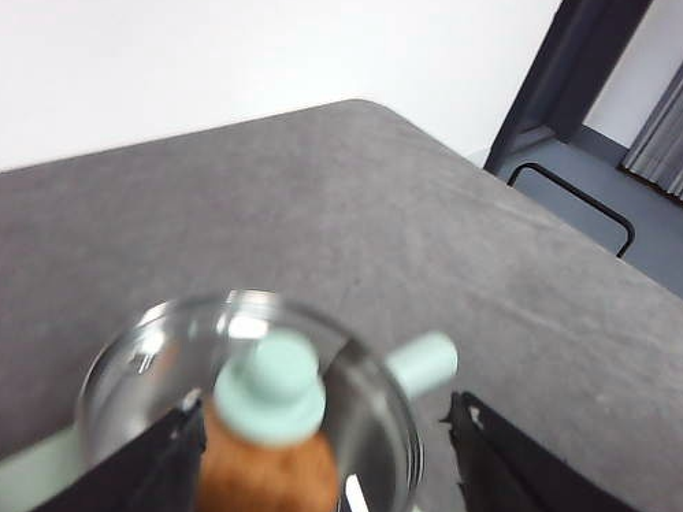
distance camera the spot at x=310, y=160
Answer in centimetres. 77.2
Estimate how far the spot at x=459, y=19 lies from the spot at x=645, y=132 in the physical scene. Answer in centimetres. 245.1
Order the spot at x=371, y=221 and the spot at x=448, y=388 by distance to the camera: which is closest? spot at x=448, y=388
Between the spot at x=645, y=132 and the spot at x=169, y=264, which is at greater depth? spot at x=645, y=132
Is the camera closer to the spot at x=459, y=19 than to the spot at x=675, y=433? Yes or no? No.
